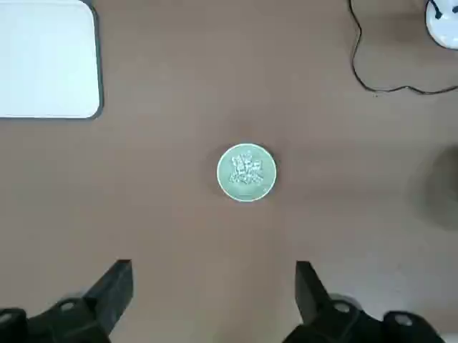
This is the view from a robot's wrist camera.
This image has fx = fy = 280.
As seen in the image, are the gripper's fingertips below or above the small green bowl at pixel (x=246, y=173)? The gripper's fingertips appear below the small green bowl at pixel (x=246, y=173) in the image.
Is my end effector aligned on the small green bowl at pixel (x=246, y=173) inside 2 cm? No
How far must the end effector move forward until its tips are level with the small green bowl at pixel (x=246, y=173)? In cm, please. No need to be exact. Around 44 cm to go.
